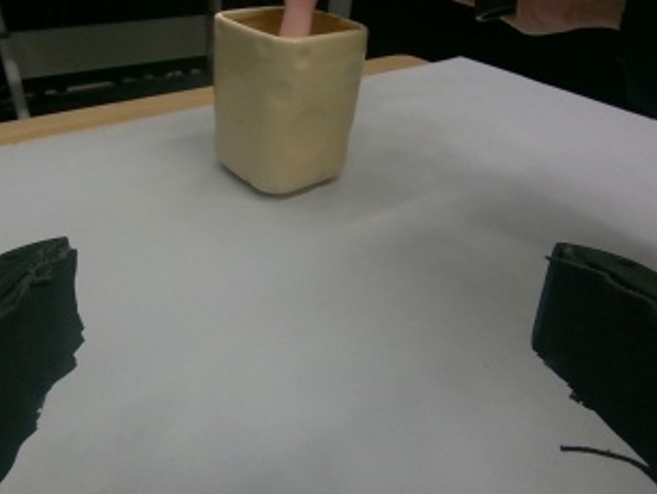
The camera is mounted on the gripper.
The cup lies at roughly 28.2 cm from the camera.
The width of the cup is 9.8 cm.
